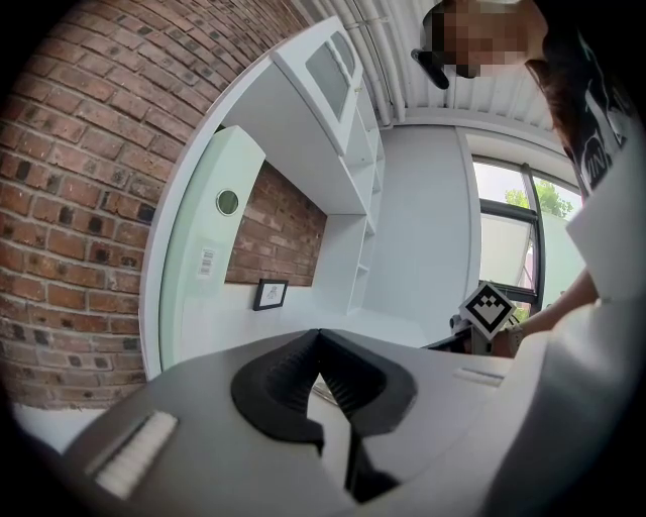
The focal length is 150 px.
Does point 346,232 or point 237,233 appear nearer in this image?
point 237,233

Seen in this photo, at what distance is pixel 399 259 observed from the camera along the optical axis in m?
1.167

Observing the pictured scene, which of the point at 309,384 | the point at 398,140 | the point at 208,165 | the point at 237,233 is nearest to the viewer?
the point at 309,384

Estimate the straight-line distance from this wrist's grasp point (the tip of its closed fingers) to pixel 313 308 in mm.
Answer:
628

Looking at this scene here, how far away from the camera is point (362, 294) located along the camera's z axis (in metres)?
0.947

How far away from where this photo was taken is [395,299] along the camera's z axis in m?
1.125

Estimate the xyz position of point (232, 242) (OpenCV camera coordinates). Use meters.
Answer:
(-0.103, -0.016, 0.163)

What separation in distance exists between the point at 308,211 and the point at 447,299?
120.0 cm

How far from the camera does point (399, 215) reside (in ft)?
4.012

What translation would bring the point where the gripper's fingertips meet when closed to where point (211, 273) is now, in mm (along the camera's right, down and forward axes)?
(-125, -36, 32)

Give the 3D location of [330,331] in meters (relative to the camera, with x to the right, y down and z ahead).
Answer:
(0.007, 0.054, 0.103)

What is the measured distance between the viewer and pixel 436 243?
3.462 feet

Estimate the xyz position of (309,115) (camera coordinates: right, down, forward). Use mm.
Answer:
(-26, -314, 266)

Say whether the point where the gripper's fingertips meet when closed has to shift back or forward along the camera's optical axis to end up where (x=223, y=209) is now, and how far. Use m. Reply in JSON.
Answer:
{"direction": "forward", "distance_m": 0.032}

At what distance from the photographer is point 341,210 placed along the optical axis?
77.1 centimetres

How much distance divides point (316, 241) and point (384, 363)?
0.896 metres

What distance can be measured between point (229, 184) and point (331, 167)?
1.283ft

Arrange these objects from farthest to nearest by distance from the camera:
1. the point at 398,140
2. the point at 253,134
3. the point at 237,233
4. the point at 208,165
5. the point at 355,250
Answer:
the point at 398,140 → the point at 355,250 → the point at 237,233 → the point at 253,134 → the point at 208,165

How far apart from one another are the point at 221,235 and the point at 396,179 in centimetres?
158.1

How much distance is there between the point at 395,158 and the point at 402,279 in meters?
1.221

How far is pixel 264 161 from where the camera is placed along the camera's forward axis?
1.679 feet

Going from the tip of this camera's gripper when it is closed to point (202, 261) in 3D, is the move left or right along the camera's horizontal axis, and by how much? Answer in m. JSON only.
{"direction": "left", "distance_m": 0.127}

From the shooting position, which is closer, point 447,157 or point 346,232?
point 346,232

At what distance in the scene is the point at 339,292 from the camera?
2.428 ft

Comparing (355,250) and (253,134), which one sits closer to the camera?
(253,134)

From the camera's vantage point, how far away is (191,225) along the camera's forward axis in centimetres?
11.6

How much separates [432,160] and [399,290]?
4.295 ft
